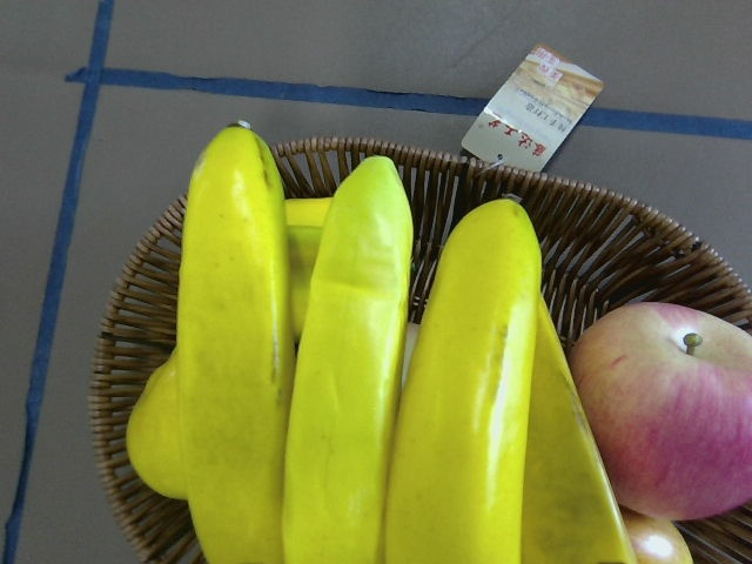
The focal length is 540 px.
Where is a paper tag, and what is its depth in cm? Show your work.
Pixel: (529, 118)
Opposite edges: (499, 89), (564, 138)
Span in pixels = √((564 - 499)² + (138 - 89)²) = 81 px
True span ≈ 4.2 cm
Distance = focal length × true span / span in pixels = 540 × 4.2 / 81 = 28.0 cm
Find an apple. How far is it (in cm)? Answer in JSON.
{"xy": [666, 402], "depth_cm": 18.7}
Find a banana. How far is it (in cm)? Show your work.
Pixel: (458, 349)
Opposite edges: (407, 378), (529, 387)
Span in pixels = √((529 - 407)² + (387 - 378)²) = 122 px
True span ≈ 3.9 cm
Distance = focal length × true span / span in pixels = 540 × 3.9 / 122 = 17.3 cm
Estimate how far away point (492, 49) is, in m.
0.294
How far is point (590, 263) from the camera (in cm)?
26.5
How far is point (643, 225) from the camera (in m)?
0.240
